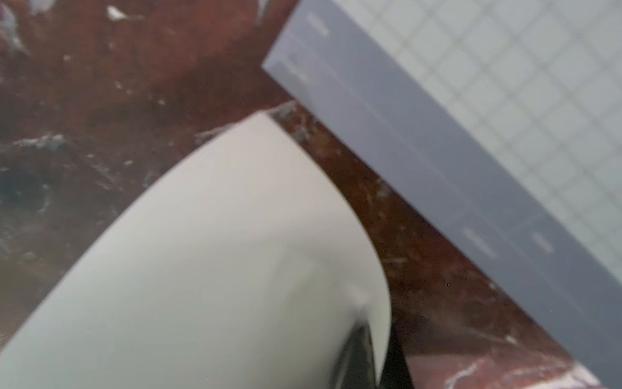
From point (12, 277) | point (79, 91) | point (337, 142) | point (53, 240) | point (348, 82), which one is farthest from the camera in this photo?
point (12, 277)

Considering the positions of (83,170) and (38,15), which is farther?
(83,170)

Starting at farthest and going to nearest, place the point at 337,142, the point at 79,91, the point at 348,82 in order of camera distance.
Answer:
the point at 79,91 → the point at 337,142 → the point at 348,82

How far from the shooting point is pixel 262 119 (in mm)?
78

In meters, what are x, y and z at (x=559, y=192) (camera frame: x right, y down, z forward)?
(0.036, 0.000, 0.047)

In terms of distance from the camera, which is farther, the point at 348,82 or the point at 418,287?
the point at 418,287

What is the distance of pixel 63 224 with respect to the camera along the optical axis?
0.133 meters

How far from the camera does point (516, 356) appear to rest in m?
0.084

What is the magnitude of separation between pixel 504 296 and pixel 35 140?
0.131 meters

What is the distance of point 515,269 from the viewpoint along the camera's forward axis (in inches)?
2.25

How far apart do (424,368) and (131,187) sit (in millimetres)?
94

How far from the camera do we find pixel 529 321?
0.077 metres

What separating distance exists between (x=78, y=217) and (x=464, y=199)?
0.121m

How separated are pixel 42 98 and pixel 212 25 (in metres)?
0.060

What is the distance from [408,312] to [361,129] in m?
0.054

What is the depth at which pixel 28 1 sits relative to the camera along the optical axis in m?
0.088

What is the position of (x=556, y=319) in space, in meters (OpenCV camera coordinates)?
(0.044, 0.021, 0.059)

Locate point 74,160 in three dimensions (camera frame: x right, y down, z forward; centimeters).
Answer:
(-6.5, -1.0, 11.3)

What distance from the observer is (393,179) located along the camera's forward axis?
0.058 m

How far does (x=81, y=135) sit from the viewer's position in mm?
106

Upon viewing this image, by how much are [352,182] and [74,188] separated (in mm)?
89

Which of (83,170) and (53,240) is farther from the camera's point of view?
(53,240)

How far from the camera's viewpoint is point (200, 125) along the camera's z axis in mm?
86
